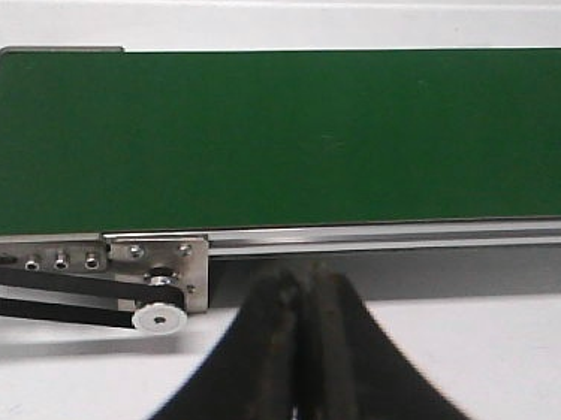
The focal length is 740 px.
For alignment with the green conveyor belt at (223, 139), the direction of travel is left.
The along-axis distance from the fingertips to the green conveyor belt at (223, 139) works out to twelve inches.
